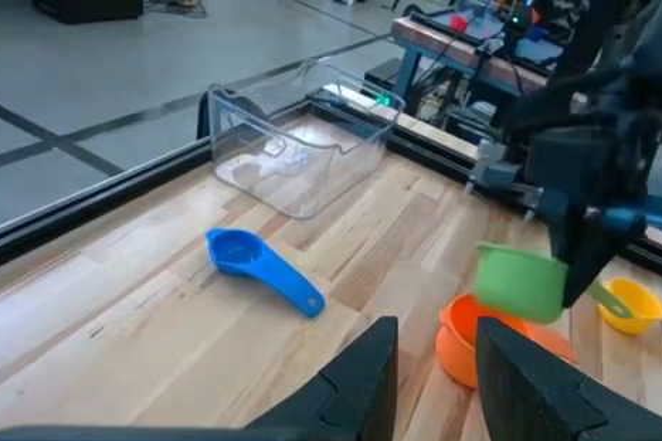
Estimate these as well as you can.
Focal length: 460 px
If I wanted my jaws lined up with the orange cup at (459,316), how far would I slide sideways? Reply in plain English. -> For the fingers to line up with the orange cup at (459,316), the hand should shift 4.5 centimeters right.
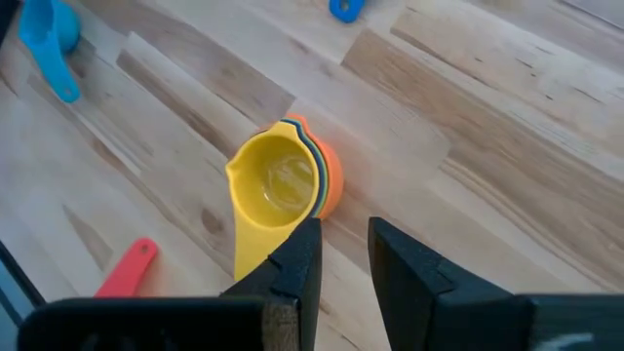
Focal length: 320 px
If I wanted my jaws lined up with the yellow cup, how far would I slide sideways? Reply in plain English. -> For the fingers to line up with the yellow cup, the hand should shift 4.1 centimeters left.
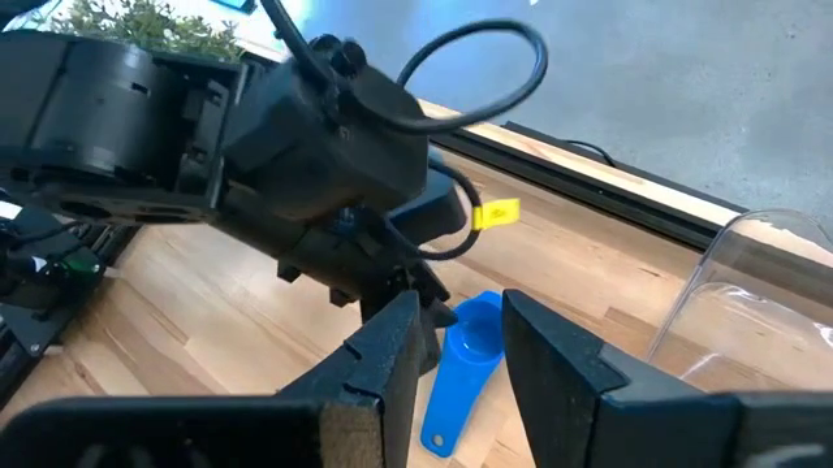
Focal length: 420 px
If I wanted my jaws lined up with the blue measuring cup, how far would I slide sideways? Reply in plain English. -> For the fingers to line up with the blue measuring cup, the hand should shift 2.9 centimeters right.
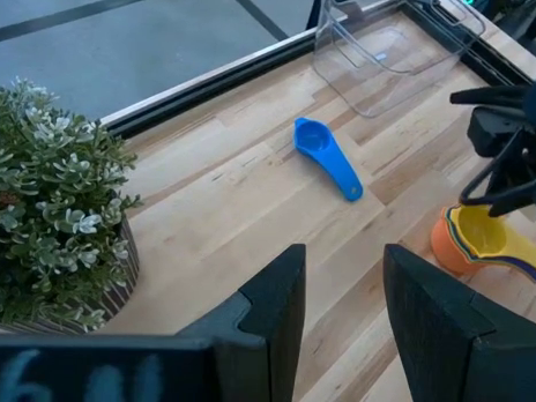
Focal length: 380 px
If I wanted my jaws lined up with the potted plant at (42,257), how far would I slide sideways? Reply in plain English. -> For the fingers to line up with the potted plant, the hand should shift 16.8 centimeters left.
